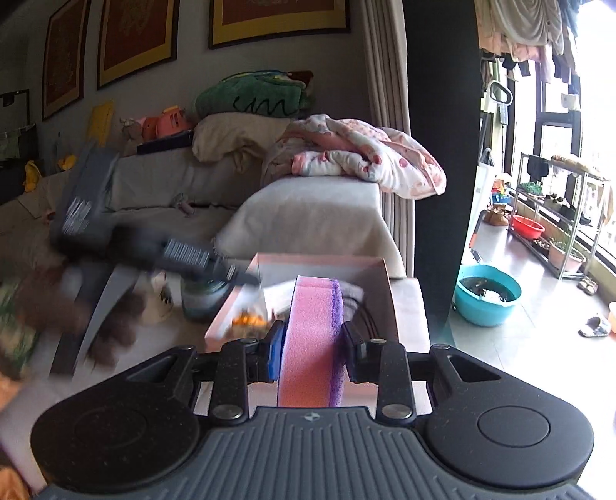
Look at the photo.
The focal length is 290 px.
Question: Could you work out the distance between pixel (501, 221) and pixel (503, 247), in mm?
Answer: 633 mm

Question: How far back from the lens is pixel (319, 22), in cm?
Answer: 94.9 cm

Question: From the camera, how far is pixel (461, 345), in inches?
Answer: 40.3 in

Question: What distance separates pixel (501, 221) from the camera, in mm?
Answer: 2352 mm

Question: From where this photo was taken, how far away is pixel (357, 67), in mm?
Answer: 1020 mm

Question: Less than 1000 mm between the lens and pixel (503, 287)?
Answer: nope

